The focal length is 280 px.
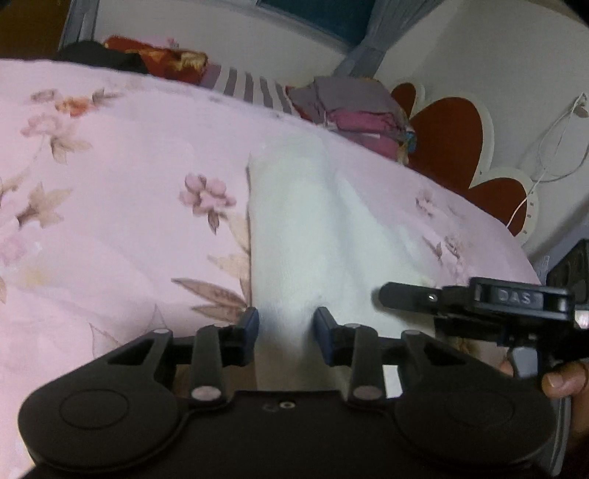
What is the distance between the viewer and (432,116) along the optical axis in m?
1.297

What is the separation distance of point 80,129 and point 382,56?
1926mm

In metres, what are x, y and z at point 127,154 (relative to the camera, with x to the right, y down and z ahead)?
(-0.143, -0.084, 0.200)

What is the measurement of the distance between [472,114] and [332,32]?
1041mm

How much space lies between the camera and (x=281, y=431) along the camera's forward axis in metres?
0.049

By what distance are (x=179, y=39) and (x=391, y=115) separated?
4.432 feet

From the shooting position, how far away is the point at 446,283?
1.087ft

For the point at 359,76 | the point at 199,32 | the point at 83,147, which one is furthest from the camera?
the point at 359,76

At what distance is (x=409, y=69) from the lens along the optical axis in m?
1.536

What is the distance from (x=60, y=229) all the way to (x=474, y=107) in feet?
5.268

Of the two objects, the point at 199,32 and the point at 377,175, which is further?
the point at 199,32

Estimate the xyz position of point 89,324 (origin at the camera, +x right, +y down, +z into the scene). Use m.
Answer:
(-0.107, 0.040, 0.113)

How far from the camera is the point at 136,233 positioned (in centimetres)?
16.2

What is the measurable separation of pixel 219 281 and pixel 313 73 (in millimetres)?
1852

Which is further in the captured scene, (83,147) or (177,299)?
(83,147)

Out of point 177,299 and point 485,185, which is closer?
point 177,299

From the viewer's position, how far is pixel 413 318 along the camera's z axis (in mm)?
201

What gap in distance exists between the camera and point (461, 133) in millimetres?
1115

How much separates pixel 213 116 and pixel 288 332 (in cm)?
28.4

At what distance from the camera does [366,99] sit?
1.268m

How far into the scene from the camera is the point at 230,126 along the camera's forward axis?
1.024 feet

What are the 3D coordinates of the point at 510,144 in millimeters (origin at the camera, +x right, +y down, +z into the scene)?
(1048, -502, 911)

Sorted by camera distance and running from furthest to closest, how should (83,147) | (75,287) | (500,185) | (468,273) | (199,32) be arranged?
(199,32) > (500,185) > (468,273) > (83,147) > (75,287)
